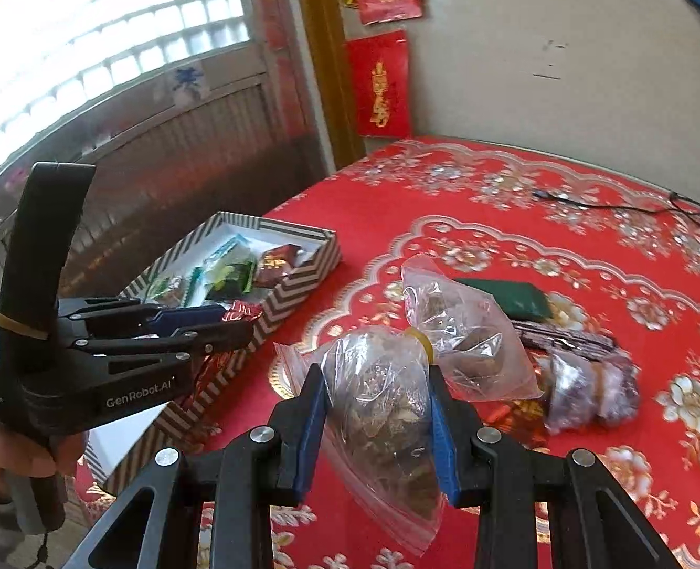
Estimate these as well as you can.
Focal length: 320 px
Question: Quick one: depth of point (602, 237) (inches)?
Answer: Approx. 11.6 in.

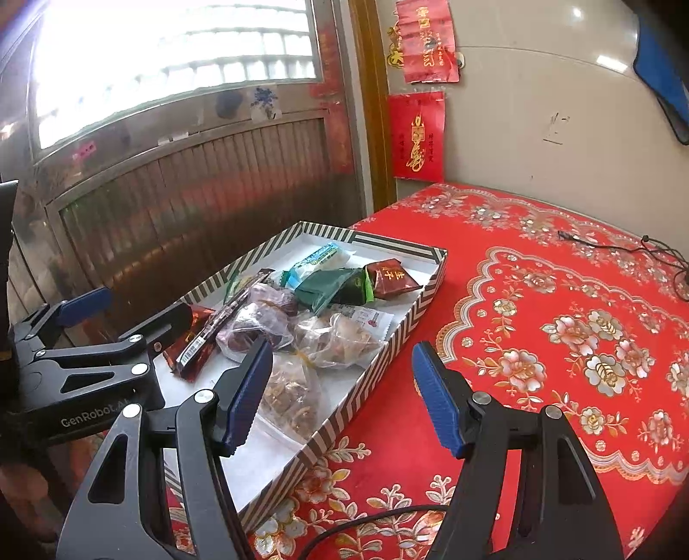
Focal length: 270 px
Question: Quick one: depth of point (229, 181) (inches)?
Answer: Approx. 17.8 in.

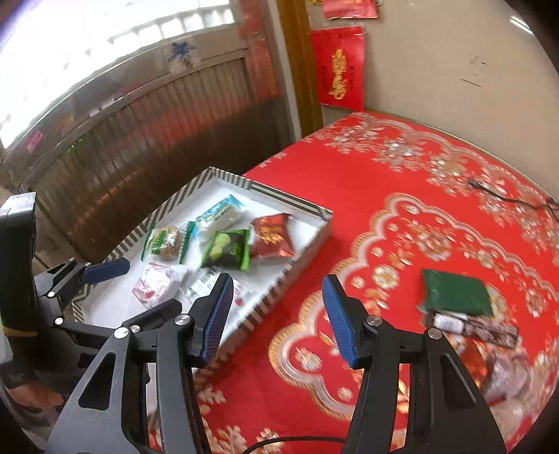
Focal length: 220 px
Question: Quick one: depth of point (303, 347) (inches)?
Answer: Approx. 6.7 in.

